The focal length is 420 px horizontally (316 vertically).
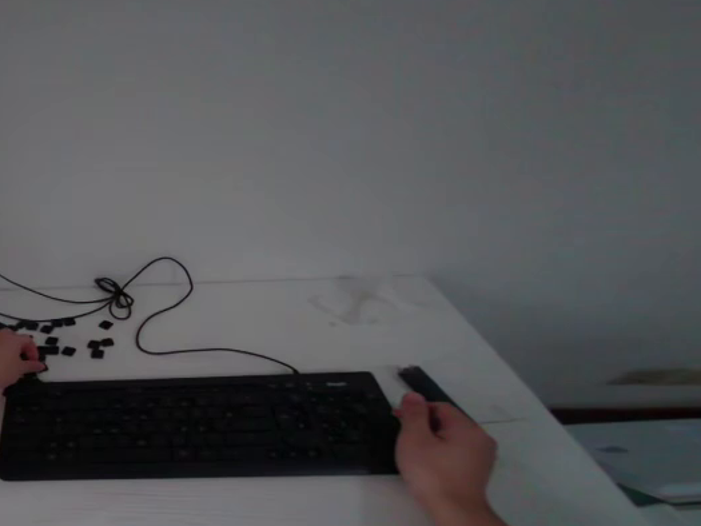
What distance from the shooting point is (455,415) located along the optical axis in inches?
18.85

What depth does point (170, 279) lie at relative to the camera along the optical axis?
58.1cm

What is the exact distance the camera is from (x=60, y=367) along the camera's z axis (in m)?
0.41

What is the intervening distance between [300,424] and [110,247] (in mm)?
401

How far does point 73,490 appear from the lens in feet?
0.94

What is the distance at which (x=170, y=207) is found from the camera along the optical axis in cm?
61.2

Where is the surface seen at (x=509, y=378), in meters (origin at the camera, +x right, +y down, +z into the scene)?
(0.164, 0.176, 0.613)

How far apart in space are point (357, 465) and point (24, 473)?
1.072 ft

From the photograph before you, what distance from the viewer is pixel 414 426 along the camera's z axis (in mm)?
455

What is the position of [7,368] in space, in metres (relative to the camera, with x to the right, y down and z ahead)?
(-0.314, 0.128, 0.328)

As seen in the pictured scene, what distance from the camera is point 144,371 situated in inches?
17.52

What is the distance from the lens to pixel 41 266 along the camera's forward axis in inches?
20.47

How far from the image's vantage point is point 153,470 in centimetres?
34.2

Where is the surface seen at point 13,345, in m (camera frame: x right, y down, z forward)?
(-0.321, 0.099, 0.349)
